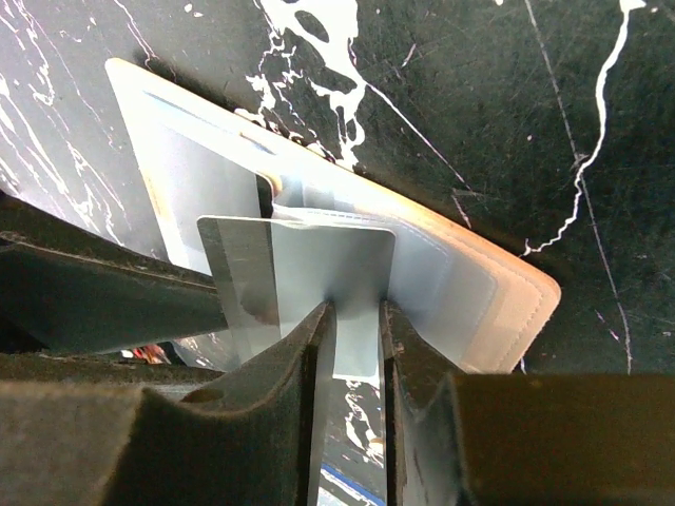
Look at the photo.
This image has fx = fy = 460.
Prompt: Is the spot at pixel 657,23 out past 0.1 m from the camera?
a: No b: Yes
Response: a

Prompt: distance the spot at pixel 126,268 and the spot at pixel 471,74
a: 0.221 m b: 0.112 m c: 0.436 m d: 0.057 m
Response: b

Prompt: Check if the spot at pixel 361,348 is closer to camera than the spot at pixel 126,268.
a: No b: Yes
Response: a

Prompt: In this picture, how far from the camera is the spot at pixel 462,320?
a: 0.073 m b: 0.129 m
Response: b

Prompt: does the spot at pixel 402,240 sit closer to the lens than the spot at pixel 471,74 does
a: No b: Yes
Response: a

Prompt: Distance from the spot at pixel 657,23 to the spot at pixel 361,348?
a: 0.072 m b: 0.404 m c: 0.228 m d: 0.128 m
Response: d

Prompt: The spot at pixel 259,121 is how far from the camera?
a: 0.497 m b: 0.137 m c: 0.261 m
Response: b

